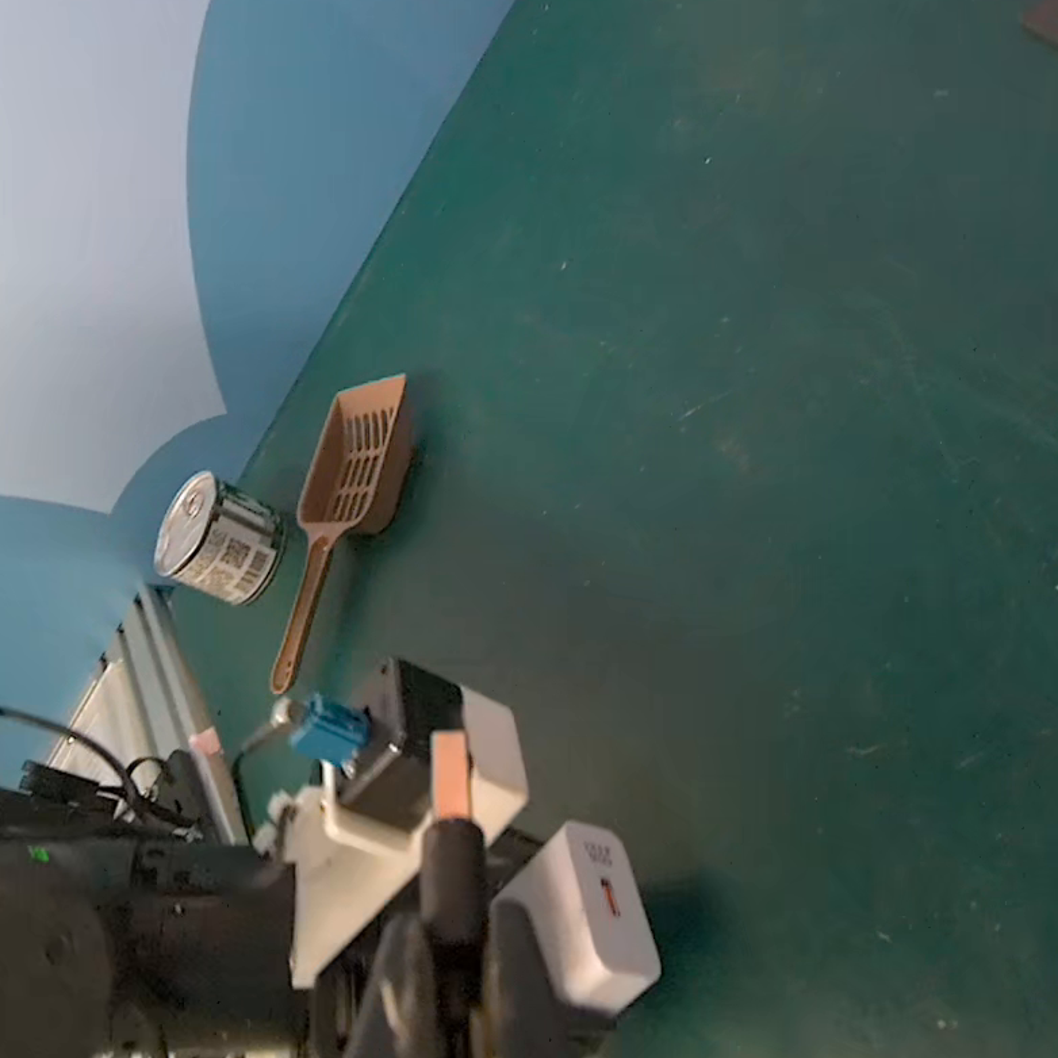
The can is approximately 9 cm in width.
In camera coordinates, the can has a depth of 64 cm.
